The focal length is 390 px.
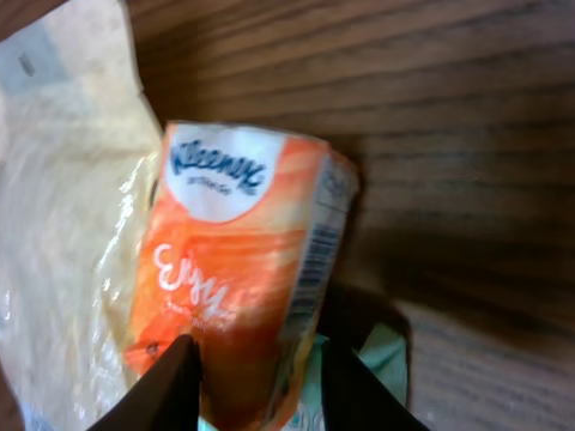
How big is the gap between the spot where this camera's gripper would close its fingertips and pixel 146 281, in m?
0.04

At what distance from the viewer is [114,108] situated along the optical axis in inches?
4.63

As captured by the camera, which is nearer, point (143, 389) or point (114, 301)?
point (143, 389)

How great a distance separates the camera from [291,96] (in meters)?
0.12

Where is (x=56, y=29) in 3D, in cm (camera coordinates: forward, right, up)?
(12.3, -7.6, 6.1)

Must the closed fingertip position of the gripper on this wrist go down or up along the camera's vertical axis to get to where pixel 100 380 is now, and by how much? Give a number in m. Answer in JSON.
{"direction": "down", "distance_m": 0.027}

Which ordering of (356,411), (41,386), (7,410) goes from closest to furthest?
1. (356,411)
2. (41,386)
3. (7,410)

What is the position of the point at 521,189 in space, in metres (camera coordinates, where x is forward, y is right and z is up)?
(0.093, 0.055, 0.006)

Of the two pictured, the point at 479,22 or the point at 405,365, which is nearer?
the point at 479,22

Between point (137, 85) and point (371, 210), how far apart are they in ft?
0.24

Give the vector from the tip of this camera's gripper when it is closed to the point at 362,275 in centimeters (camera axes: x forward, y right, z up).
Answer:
(2.2, 2.6, 1.6)

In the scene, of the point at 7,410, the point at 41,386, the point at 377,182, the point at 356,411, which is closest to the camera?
the point at 356,411

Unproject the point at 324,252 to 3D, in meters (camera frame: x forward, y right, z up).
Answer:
(0.093, 0.009, -0.009)

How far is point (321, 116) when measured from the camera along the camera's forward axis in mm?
114

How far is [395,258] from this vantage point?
0.363ft

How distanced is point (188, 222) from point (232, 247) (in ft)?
0.04

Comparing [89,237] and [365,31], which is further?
[89,237]

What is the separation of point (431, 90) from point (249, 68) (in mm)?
56

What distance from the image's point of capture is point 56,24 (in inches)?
4.78

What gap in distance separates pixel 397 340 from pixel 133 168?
0.309 feet

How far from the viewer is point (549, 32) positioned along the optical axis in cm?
8.5

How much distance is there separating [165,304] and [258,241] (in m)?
0.03

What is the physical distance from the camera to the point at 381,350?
107 millimetres

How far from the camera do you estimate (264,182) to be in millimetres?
84

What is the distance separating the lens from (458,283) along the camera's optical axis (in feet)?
0.34

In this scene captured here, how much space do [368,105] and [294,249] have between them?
0.05 m

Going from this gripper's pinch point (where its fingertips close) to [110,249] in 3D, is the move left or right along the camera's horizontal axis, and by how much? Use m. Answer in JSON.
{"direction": "left", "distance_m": 0.054}
